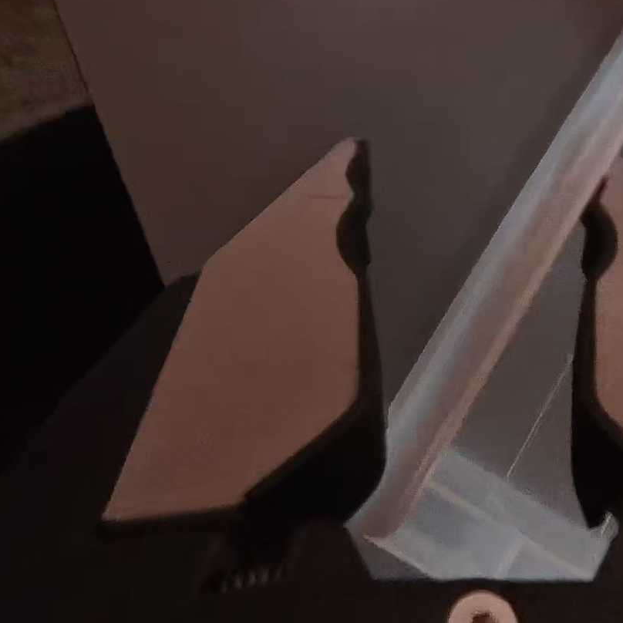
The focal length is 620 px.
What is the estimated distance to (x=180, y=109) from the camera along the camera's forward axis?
0.606 ft

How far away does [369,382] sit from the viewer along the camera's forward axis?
0.080m

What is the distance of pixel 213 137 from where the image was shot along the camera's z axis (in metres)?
0.185

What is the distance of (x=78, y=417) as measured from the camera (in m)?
0.084

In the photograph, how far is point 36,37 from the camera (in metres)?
0.954

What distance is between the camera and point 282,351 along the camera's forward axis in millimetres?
86

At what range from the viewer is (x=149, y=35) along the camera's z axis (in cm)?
18.4
